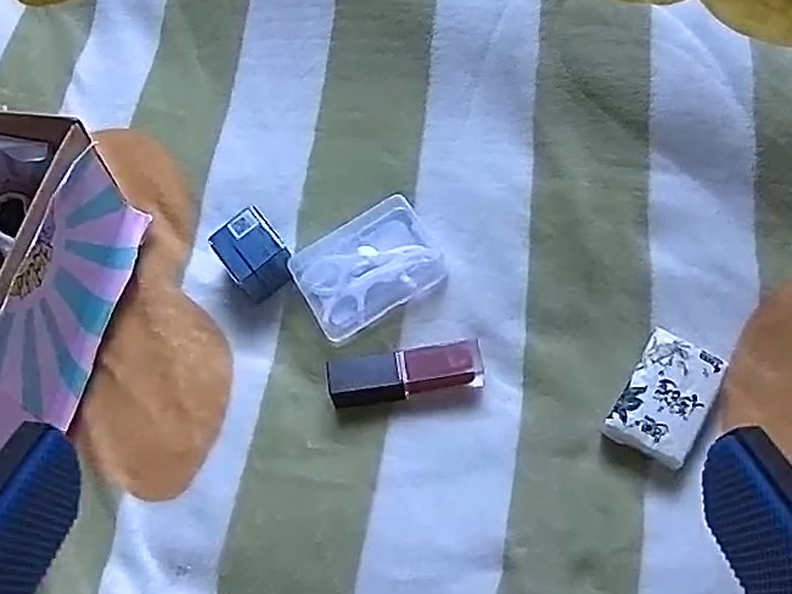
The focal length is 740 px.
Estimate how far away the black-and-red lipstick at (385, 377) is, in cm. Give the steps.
Actual size ~ 8.4 cm
Edge pixels: (326, 387), (481, 363)
Apparent size = sqrt((481 - 326)**2 + (387 - 363)**2) = 157 px
Distance from the camera = focal length * actual size / apparent size = 740 * 8.4 / 157 = 39.6 cm
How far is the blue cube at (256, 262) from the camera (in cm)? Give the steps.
Actual size ~ 5.1 cm
Edge pixels: (227, 219), (276, 291)
Apparent size = sqrt((276 - 227)**2 + (291 - 219)**2) = 87 px
Distance from the camera = focal length * actual size / apparent size = 740 * 5.1 / 87 = 43.4 cm
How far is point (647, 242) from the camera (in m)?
0.411
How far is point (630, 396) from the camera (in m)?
0.363
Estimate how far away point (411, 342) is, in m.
0.413
